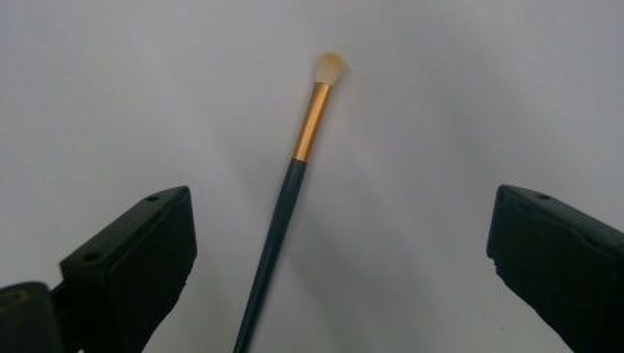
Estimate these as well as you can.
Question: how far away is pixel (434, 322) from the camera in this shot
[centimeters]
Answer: 14.9 cm.

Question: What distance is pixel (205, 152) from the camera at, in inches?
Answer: 5.7 in.

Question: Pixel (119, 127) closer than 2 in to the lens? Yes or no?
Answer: No.

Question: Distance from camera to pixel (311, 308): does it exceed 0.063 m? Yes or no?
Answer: Yes.

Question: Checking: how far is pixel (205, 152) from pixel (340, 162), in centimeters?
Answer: 6.1 cm.

